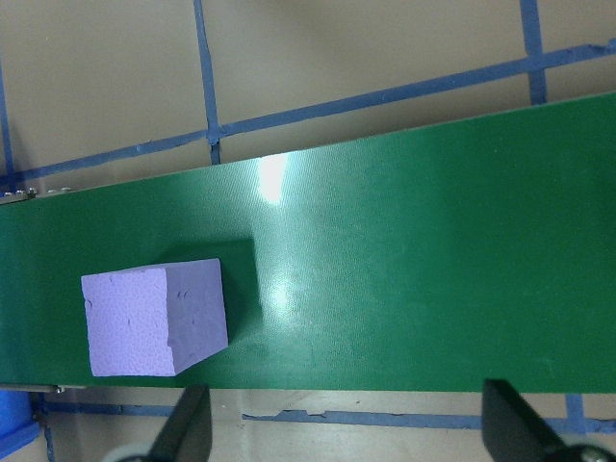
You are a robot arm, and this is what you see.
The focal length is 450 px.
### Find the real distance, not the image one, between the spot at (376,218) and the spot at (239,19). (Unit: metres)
The 3D distance between the spot at (376,218) and the spot at (239,19) comes to 0.212 metres.

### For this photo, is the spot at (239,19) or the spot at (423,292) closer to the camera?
When the spot at (239,19) and the spot at (423,292) are compared by distance to the camera, the closer is the spot at (423,292).

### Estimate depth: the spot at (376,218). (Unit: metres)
Seen from the camera, the spot at (376,218) lies at a depth of 0.260 metres.

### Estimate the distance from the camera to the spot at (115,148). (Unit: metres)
The spot at (115,148) has a depth from the camera of 0.408 metres.

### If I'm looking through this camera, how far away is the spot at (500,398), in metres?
Looking through the camera, the spot at (500,398) is about 0.131 metres away.

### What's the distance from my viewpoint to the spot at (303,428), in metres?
The camera sees the spot at (303,428) at a depth of 0.361 metres.

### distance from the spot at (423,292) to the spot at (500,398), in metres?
The distance of the spot at (423,292) from the spot at (500,398) is about 0.122 metres.

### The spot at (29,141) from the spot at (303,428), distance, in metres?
The spot at (303,428) lies at a distance from the spot at (29,141) of about 0.381 metres.

